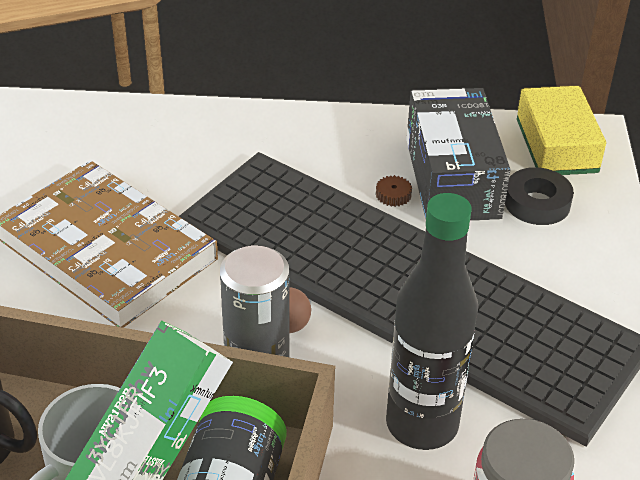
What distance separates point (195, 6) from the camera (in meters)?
2.946

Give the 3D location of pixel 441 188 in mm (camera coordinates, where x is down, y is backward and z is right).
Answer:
(-49, -1094, 115)

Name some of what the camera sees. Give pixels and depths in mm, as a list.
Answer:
- keyboard (368, 267): 1052 mm
- can (255, 300): 871 mm

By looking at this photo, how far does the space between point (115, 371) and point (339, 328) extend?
0.202 meters

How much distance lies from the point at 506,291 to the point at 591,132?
0.231 meters

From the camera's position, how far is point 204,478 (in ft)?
2.678

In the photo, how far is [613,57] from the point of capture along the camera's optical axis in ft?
7.760

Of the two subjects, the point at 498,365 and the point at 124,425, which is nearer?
the point at 124,425

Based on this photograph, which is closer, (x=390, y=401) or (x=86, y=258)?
(x=390, y=401)

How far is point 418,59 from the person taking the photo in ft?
9.152

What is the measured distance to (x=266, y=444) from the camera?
852 mm

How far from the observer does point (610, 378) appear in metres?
0.964

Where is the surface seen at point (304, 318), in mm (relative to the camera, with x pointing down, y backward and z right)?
(67, -994, -13)

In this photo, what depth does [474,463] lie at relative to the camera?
916 millimetres

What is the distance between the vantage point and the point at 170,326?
778mm

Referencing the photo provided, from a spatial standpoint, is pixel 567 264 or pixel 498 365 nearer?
pixel 498 365

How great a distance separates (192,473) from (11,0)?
1.473 m

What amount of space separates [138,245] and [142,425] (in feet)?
1.051
